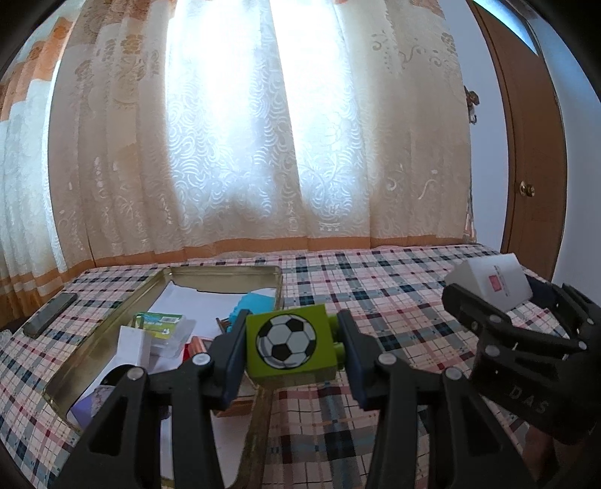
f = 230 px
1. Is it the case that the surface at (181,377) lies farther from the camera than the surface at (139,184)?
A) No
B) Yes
A
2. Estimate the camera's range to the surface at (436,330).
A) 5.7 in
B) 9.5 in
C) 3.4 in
B
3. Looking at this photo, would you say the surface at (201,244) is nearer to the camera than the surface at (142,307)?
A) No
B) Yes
A
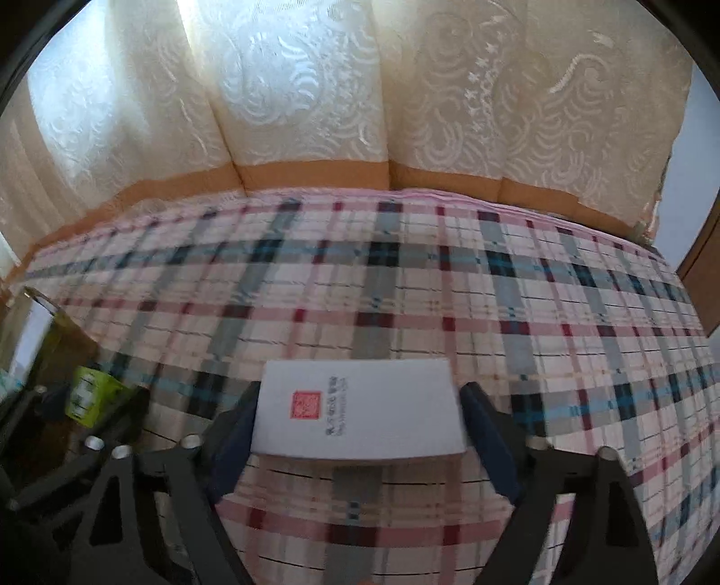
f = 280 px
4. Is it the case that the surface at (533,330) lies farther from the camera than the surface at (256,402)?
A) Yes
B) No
A
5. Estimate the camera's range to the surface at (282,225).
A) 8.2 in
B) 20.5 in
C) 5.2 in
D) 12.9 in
A
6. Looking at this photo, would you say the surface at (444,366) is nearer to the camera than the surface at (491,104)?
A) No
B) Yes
B
